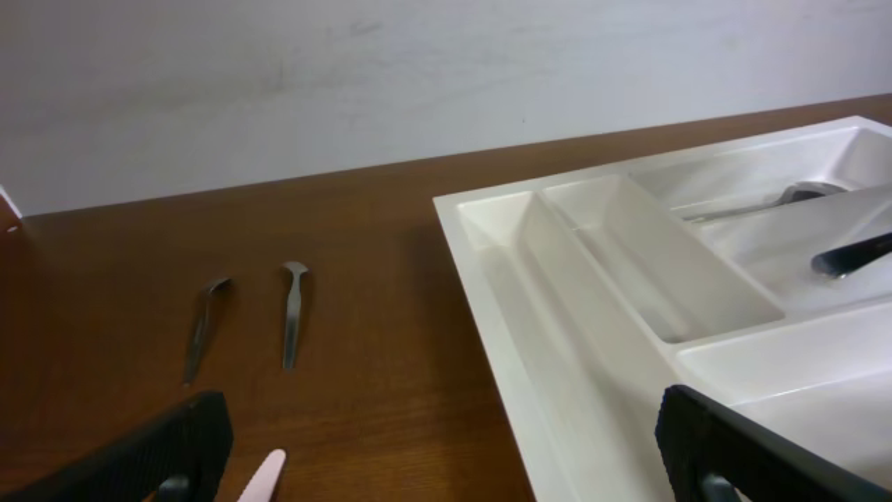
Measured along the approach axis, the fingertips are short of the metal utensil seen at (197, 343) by 21.8 centimeters.
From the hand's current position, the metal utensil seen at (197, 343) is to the left.
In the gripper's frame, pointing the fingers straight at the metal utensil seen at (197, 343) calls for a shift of 20.0 centimeters to the left and 15.1 centimeters down.
